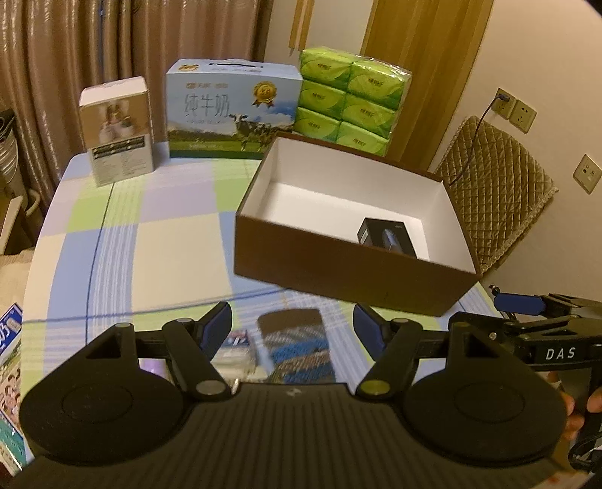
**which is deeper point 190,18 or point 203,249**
point 190,18

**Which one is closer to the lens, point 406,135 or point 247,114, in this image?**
point 247,114

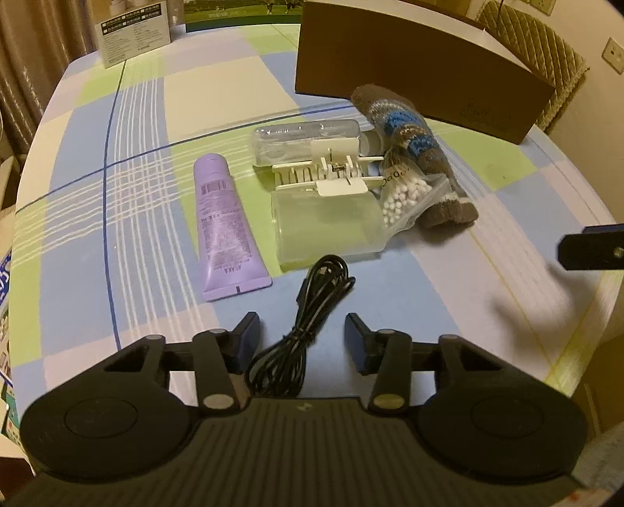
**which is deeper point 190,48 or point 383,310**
point 190,48

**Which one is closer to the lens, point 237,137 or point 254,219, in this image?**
point 254,219

